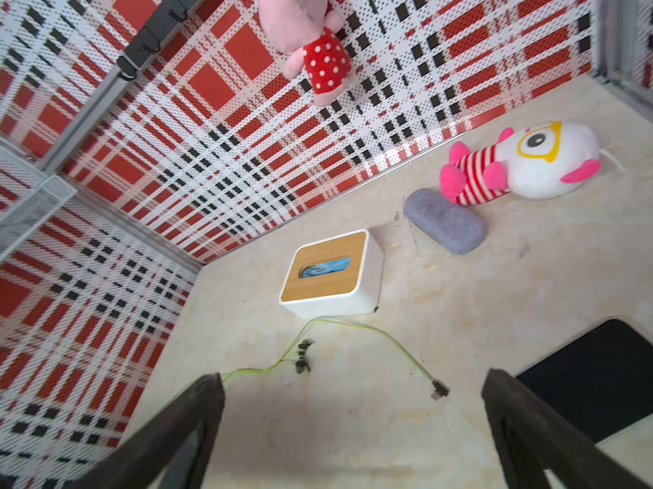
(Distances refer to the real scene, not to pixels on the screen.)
[request] Distance of the spot at x=468, y=200 relative to the spot at x=593, y=147?
[reply] Around 149 mm, point to point.
[request] Assess if the spot at x=593, y=147 is at a larger distance from the camera than the spot at x=386, y=181.
[reply] no
[request] How much farther away does the spot at x=181, y=285 sit than the spot at x=468, y=200?
[reply] Approximately 603 mm.
[request] Distance of the spot at x=489, y=161 from the lens?
[reply] It's about 365 mm away.
[request] Tell which is farther away: the spot at x=115, y=137 or the spot at x=280, y=449.
[reply] That would be the spot at x=115, y=137.
